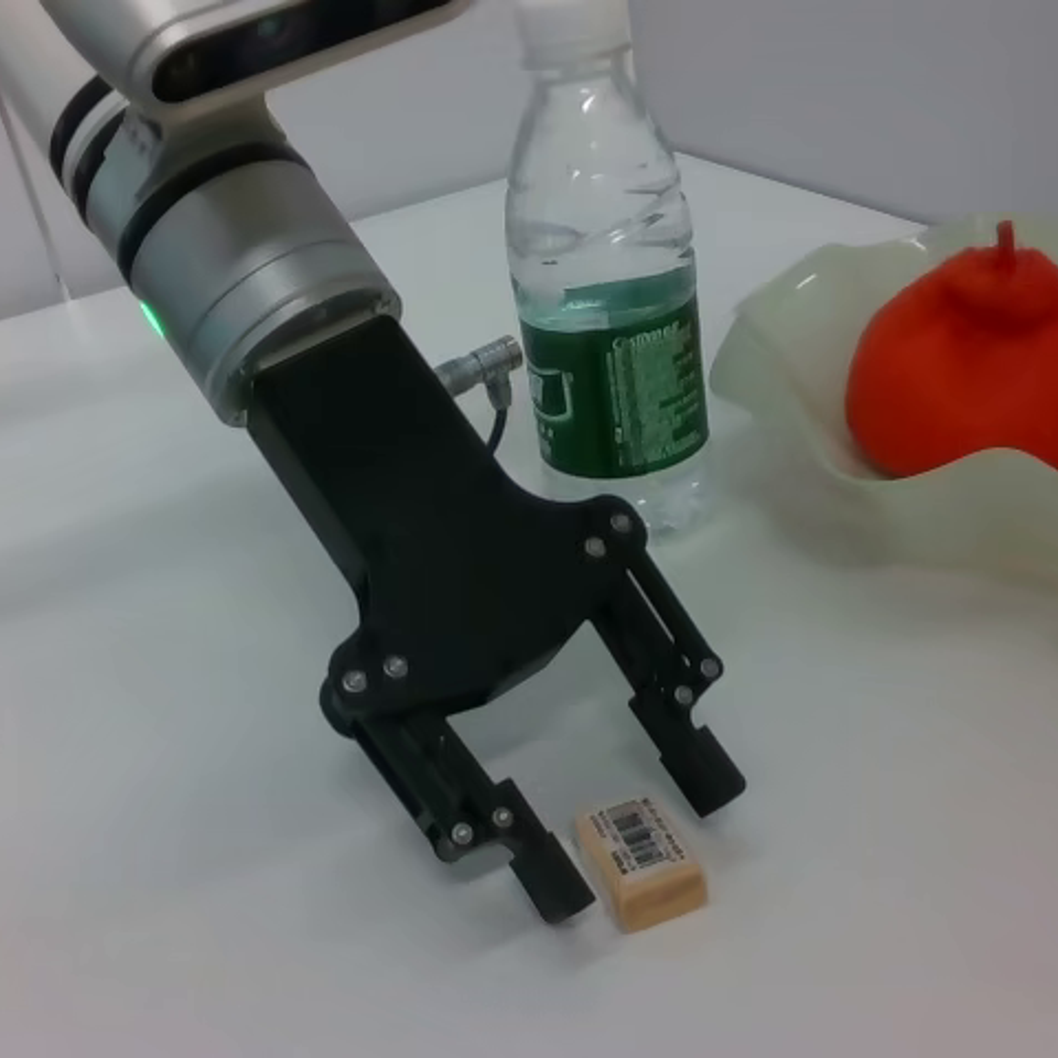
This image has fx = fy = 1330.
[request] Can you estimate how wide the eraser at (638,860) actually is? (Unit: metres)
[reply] 0.022 m.
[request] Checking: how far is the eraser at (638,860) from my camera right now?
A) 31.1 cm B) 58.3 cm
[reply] A) 31.1 cm
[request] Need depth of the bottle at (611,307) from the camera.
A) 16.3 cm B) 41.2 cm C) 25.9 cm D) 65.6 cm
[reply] B) 41.2 cm
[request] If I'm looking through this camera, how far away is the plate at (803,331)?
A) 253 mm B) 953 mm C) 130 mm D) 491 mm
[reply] D) 491 mm
